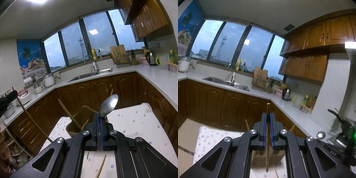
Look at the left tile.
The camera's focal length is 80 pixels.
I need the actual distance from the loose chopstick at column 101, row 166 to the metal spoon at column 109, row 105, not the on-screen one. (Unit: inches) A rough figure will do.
11 inches.

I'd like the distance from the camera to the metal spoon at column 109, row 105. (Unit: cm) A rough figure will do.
10 centimeters.

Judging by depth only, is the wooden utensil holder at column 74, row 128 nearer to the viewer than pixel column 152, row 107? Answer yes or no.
Yes.

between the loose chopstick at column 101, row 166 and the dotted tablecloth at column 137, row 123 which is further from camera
The dotted tablecloth.

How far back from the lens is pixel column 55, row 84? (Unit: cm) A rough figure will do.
178 centimeters.

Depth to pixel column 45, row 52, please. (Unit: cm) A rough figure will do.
210 centimeters.

